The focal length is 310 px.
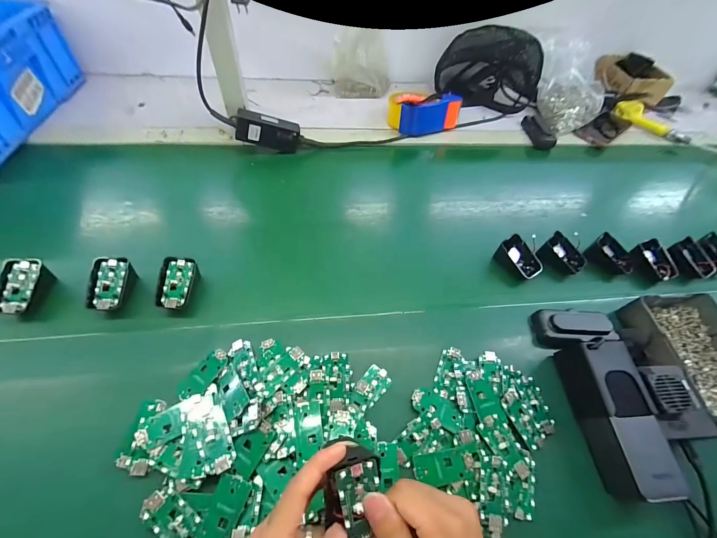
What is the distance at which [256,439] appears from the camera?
0.32 meters

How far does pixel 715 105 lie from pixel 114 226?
1.57 meters

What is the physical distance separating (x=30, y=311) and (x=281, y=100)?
0.62 m

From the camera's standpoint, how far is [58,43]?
664mm

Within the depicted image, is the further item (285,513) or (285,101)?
(285,101)

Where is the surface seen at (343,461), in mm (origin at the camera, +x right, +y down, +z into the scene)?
(-11, 143, 232)

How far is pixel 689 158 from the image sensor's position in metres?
0.75

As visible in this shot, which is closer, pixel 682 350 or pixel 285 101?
pixel 682 350

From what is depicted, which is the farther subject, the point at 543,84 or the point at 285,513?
the point at 543,84

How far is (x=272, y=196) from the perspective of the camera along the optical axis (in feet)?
2.46

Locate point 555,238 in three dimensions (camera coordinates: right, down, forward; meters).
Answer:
(0.315, -0.049, 0.499)

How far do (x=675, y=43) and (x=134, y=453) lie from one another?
5.041ft

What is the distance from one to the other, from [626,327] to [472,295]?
0.735 feet

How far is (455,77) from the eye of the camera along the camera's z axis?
828mm

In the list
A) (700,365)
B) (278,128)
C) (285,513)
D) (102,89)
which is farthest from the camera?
(102,89)

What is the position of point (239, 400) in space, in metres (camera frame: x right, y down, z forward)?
(-0.128, 0.141, 0.333)

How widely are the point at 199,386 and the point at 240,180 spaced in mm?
500

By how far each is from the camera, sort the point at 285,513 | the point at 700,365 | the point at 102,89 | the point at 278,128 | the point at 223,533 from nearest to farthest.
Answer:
the point at 285,513, the point at 223,533, the point at 700,365, the point at 278,128, the point at 102,89

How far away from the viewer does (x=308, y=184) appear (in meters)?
0.74

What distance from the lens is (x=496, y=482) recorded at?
0.33 metres

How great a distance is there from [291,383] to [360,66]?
70.6 cm

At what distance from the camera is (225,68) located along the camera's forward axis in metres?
0.53

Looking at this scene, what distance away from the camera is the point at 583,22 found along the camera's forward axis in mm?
992
